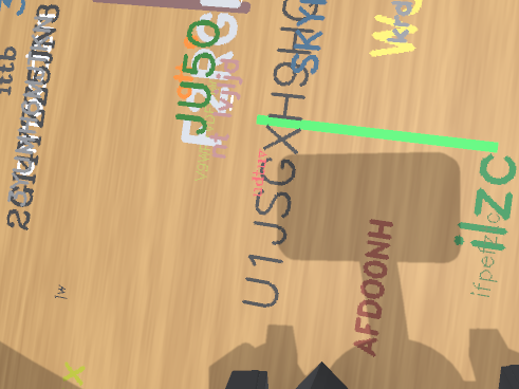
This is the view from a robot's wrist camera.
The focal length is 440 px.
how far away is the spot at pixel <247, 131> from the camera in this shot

~20.1 centimeters

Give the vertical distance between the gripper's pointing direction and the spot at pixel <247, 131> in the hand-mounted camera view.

up 6.1 centimeters

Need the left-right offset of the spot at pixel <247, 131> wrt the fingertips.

left 5.3 centimeters

